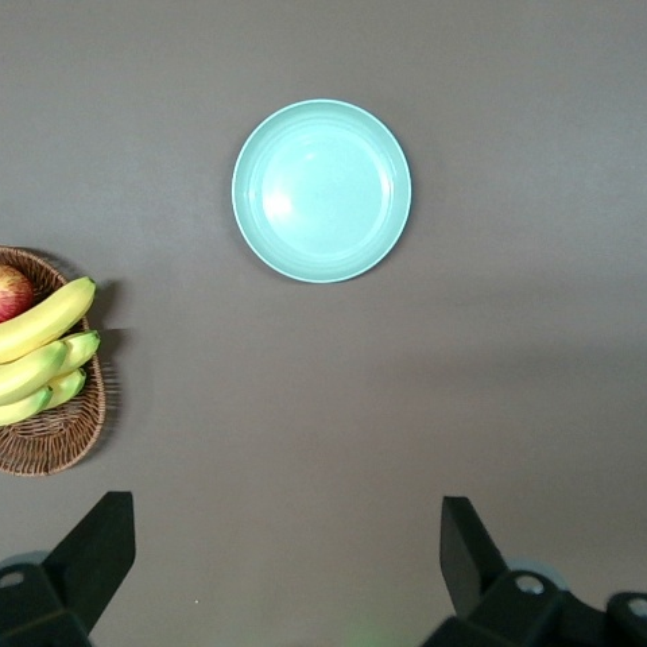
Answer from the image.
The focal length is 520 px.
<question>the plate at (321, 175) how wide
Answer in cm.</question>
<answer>My estimate is 19.9 centimeters.</answer>
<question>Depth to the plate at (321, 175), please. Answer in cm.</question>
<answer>The depth is 59.4 centimeters.</answer>
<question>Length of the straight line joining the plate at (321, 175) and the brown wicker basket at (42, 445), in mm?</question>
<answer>Roughly 478 millimeters in a straight line.</answer>
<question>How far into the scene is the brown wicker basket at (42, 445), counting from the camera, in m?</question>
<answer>Estimated at 0.651 meters.</answer>
